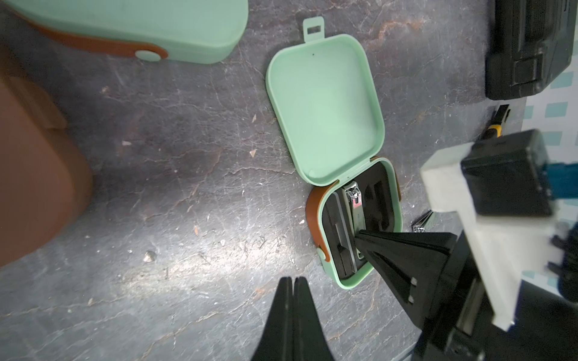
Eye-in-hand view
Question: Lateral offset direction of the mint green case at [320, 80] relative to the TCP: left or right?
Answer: Right

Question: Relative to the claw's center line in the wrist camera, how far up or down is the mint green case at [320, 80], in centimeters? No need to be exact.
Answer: 8 cm up

